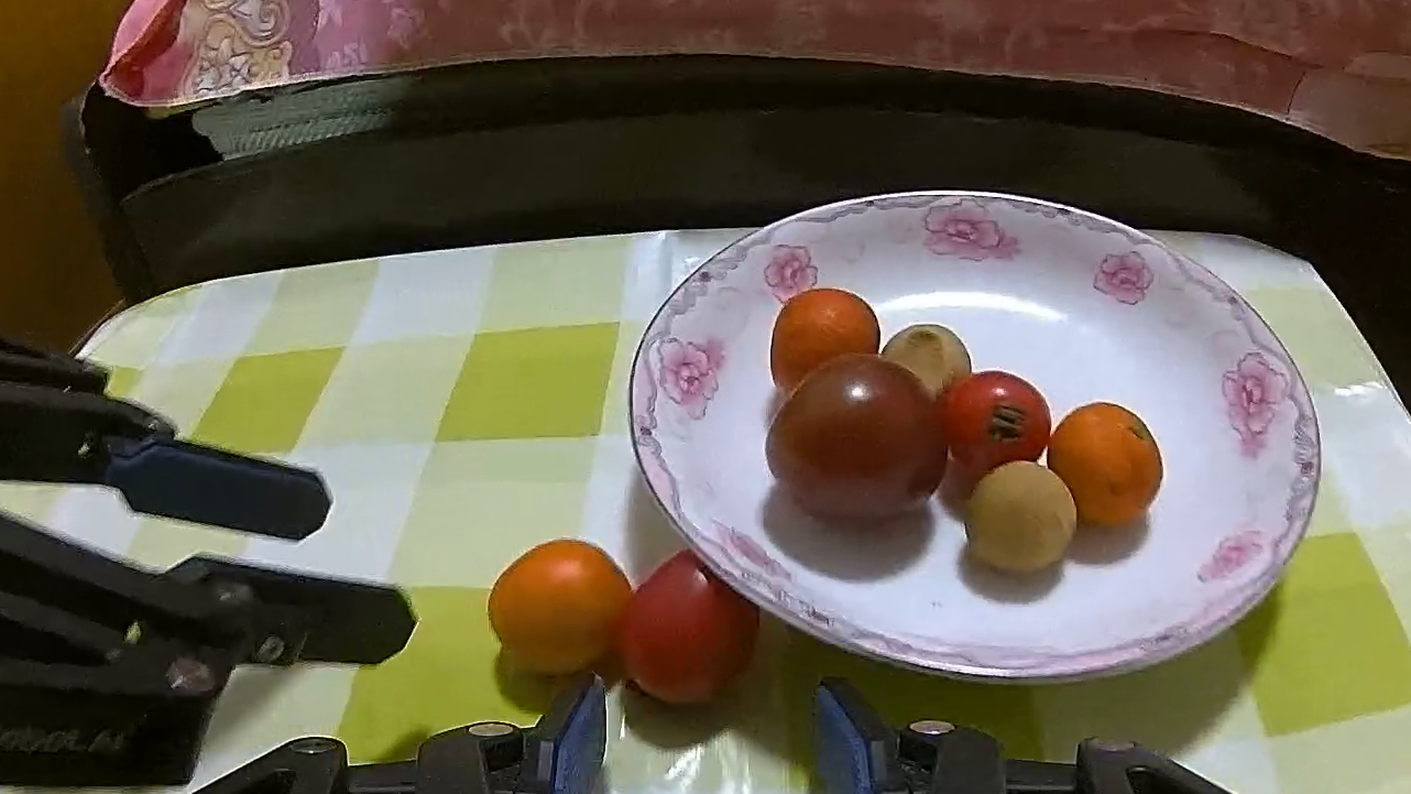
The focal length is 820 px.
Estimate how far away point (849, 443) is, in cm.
17.6
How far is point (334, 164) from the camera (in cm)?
32.1
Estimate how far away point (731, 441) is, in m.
0.22
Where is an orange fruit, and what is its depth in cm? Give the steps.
Position in the image: (560, 607)
Endpoints: (535, 675), (578, 539)
Span in the image = √((578 - 535)² + (675 - 539)²) = 143 px
Real span ≈ 3.3 cm
Depth = focal length × real span / span in the image = 820 × 3.3 / 143 = 18.9 cm
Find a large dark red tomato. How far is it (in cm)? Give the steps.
Position in the image: (857, 436)
Endpoints: (798, 506), (921, 382)
Span in the image = √((921 - 798)² + (506 - 382)²) = 175 px
Real span ≈ 4.0 cm
Depth = focal length × real span / span in the image = 820 × 4.0 / 175 = 18.7 cm
